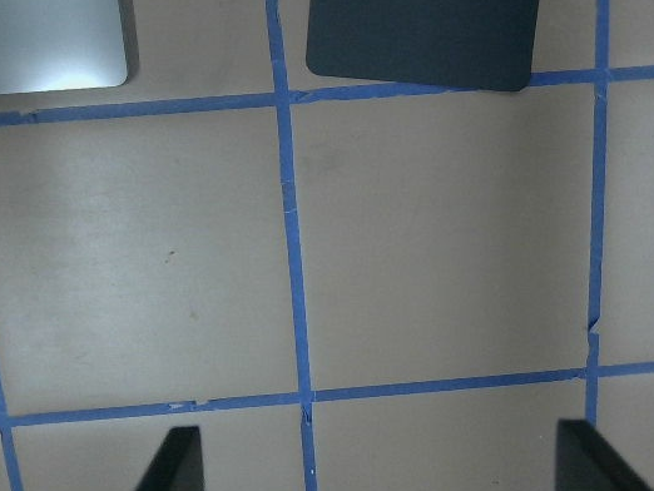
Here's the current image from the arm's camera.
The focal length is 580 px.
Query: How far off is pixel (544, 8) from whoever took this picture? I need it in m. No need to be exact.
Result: About 0.42m
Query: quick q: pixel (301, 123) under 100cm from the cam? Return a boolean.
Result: True
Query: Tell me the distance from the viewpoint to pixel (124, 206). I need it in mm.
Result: About 443mm
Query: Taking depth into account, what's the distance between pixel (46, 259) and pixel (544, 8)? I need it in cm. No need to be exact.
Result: About 42cm
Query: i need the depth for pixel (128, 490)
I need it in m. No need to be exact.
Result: About 0.50m
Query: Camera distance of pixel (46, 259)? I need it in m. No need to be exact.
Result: About 0.45m
